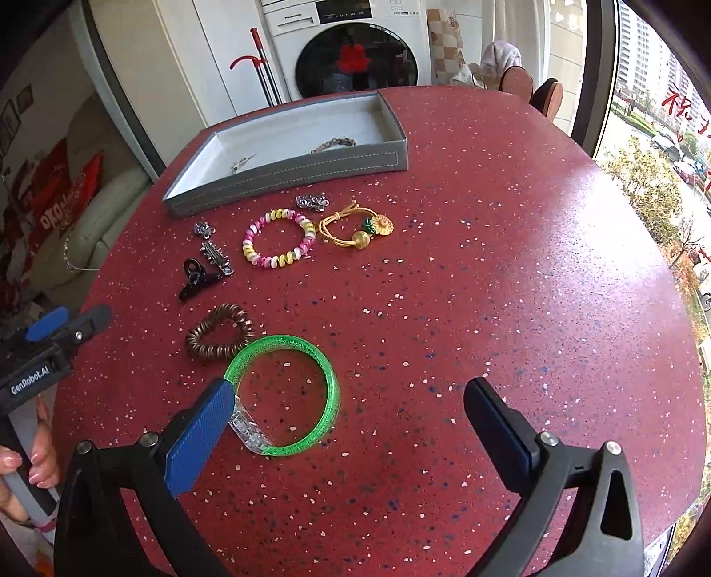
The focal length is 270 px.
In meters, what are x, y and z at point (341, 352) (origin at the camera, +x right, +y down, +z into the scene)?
(-0.004, 0.031, 0.169)

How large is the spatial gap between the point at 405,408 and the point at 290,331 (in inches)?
3.55

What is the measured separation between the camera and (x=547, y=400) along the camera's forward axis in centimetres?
12.7

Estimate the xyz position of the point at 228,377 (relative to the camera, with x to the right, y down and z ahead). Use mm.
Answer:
(-75, 47, 156)

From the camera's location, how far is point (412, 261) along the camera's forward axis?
0.196 metres

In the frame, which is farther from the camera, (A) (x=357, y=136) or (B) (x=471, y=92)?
(B) (x=471, y=92)

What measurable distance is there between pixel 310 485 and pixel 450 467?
78 millimetres

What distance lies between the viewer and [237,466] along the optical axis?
138 mm

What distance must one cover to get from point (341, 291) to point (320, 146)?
0.213 meters

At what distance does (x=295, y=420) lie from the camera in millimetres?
151

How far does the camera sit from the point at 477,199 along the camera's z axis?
0.727 ft

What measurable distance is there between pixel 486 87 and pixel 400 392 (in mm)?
1016

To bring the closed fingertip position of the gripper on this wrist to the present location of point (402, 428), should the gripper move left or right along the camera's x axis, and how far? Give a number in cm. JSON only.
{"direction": "right", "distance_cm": 2.9}

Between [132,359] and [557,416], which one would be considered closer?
[557,416]

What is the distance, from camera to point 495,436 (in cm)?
7.7

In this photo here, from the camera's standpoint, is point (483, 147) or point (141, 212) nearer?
point (483, 147)

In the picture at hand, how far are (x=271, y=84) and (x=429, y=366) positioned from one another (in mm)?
1020

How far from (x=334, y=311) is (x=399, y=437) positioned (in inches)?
3.63

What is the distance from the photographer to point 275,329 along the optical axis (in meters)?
0.185

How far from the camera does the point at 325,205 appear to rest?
24.3cm

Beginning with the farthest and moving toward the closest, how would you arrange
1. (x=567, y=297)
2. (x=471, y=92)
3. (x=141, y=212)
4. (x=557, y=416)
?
1. (x=471, y=92)
2. (x=141, y=212)
3. (x=567, y=297)
4. (x=557, y=416)

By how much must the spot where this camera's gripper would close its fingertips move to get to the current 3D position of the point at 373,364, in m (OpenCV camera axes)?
(0.014, 0.001, 0.032)

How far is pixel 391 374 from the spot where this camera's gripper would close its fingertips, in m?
0.037

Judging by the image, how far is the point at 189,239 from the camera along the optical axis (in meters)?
0.263

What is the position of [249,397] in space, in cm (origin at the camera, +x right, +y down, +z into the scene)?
(-6.4, 6.1, 16.2)

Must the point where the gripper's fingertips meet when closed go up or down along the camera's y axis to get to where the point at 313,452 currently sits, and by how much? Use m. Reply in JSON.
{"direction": "down", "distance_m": 0.049}

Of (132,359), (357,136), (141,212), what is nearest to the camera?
(132,359)
